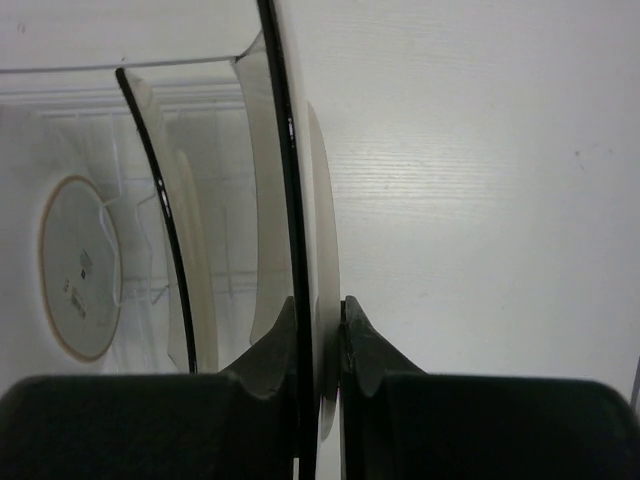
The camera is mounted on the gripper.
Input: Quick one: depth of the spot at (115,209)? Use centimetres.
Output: About 37.4 cm
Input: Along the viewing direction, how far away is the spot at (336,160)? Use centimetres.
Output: About 37.4 cm
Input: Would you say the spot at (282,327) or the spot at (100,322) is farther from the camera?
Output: The spot at (100,322)
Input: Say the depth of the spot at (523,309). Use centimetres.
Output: About 41.1 cm
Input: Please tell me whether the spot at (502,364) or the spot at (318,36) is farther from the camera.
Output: The spot at (502,364)
